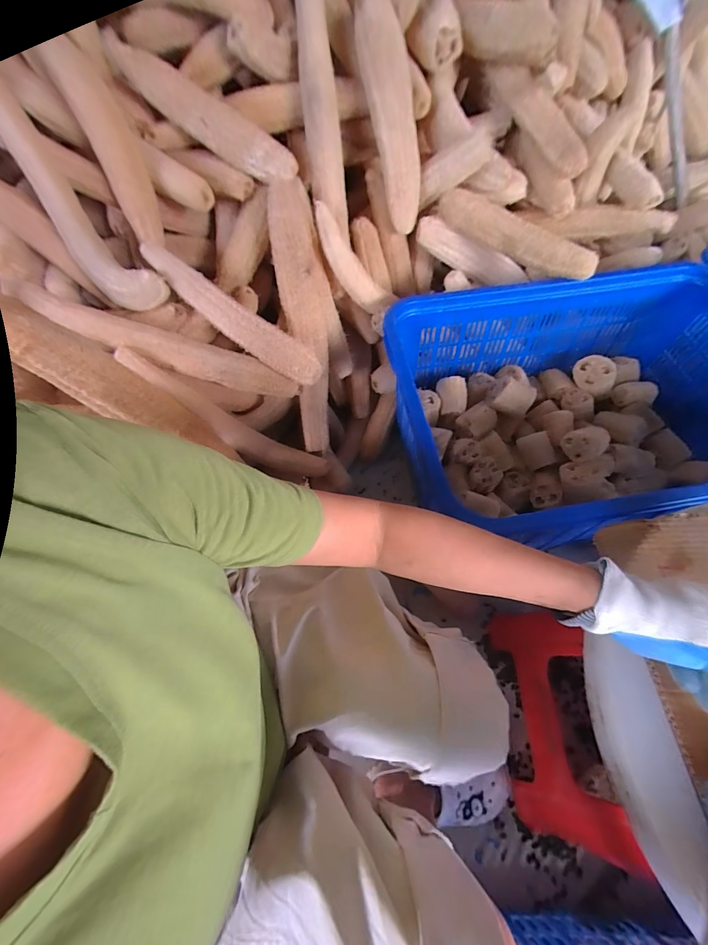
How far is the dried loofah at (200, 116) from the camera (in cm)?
68.8
